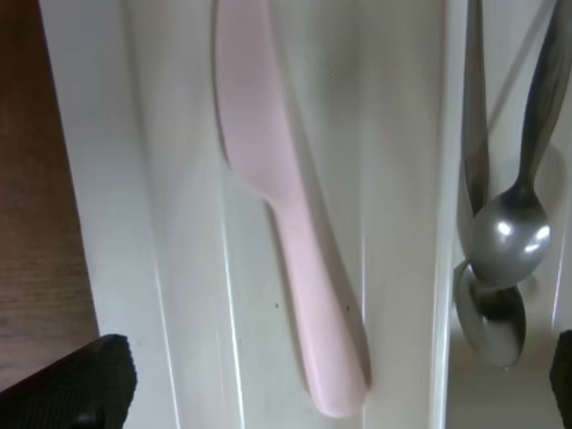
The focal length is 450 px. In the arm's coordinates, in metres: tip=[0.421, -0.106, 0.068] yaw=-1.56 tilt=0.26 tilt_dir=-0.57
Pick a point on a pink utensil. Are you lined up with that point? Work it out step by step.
Pink utensil: pixel (257, 138)
Spot straight below the gripper: (315, 241)
Gap right in the image ~ -0.020 m
Gap up in the image ~ 0.039 m
Image right, in the arm's axes = (cos(yaw), sin(yaw)) = (cos(-1.56), sin(-1.56)) = (0.011, -1.000)
Image up, in the arm's axes = (-sin(yaw), cos(yaw)) = (1.000, 0.011)
Move = gap right * image right + gap up * image up = -0.020 * (0.011, -1.000) + 0.039 * (1.000, 0.011) = (0.039, 0.020) m
Goal = tip + move = (0.421, -0.106) + (0.039, 0.020) = (0.460, -0.086) m
Length of the move = sqrt(0.039**2 + 0.020**2) = 0.044 m
Lined up (within 0.02 m)? 0.044 >= 0.02, so no
